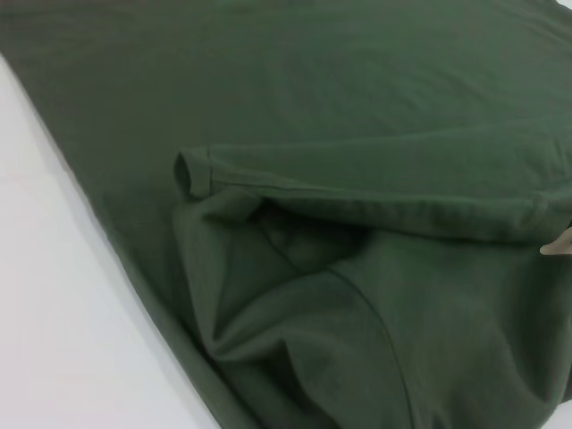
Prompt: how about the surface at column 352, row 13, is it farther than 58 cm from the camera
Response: no

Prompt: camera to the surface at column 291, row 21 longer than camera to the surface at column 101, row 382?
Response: yes

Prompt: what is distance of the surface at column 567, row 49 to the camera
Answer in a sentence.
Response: The depth is 47.2 cm.

